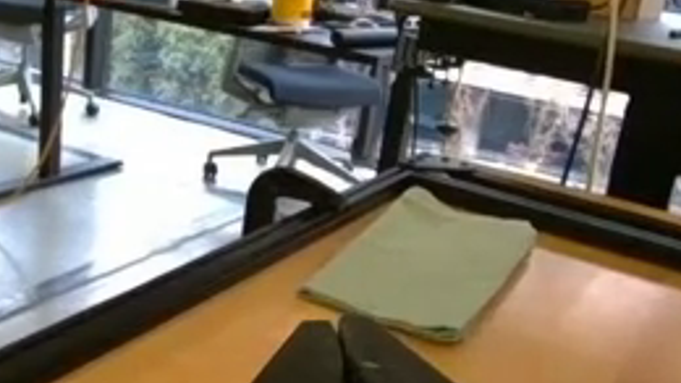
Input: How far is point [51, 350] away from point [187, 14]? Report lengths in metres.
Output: 2.007 m
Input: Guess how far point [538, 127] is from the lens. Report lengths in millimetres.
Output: 3247 mm
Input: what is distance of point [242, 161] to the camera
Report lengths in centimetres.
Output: 367.5 cm
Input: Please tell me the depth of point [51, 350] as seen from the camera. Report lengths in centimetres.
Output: 42.6 cm
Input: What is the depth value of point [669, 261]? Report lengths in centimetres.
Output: 73.9 cm
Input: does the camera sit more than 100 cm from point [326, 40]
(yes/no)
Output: yes
